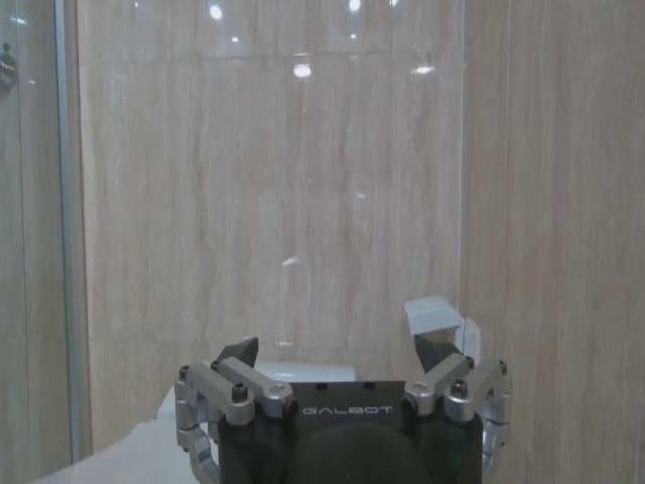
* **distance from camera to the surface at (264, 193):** 89 cm.
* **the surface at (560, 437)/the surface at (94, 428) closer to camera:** The surface at (560, 437).
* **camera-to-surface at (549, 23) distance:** 47 cm.
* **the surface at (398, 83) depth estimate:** 83 cm.
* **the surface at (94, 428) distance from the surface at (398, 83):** 113 cm.
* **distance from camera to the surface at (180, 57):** 89 cm.
